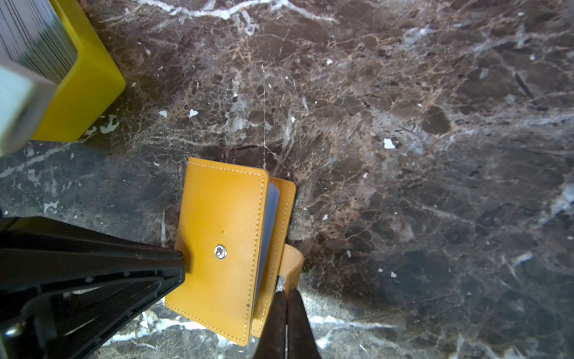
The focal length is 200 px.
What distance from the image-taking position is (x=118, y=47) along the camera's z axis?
0.18m

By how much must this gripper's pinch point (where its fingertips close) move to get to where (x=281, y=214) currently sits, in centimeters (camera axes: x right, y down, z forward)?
(-0.2, -3.2, 4.3)

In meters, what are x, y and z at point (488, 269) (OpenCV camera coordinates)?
(0.121, 0.046, 0.119)

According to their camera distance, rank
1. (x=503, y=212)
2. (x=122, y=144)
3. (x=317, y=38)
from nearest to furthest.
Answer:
(x=503, y=212) → (x=317, y=38) → (x=122, y=144)

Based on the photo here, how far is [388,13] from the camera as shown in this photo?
135 mm

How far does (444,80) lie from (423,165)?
0.05 meters

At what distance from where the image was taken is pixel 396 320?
128 mm

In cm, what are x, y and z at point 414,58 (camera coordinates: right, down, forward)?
(8.4, -7.8, 13.1)

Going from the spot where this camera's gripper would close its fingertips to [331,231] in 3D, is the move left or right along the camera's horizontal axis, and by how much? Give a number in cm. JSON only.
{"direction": "right", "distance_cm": 3.3}

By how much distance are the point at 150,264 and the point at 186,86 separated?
0.13m

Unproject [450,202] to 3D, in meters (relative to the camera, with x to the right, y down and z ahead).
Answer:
(0.102, 0.009, 0.124)

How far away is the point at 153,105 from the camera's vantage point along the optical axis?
6.76 inches

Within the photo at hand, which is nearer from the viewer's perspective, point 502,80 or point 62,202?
point 502,80

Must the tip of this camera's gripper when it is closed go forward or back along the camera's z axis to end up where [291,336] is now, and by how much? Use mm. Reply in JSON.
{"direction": "back", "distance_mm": 30}

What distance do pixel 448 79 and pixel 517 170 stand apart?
6.4cm

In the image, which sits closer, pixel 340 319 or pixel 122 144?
pixel 340 319

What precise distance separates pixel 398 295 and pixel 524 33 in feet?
0.54

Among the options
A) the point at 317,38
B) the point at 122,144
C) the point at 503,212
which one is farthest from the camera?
the point at 122,144

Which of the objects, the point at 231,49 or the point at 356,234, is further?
the point at 231,49

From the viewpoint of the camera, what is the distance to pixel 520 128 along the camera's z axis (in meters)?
0.12

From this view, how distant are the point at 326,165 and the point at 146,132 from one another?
154 millimetres

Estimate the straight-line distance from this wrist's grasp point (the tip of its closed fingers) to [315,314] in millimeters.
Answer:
59

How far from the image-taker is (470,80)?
0.407 ft

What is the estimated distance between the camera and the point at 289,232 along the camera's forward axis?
0.473 ft

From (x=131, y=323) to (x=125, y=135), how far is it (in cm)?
15.1

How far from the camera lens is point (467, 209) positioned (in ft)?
0.40

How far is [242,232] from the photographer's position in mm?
122
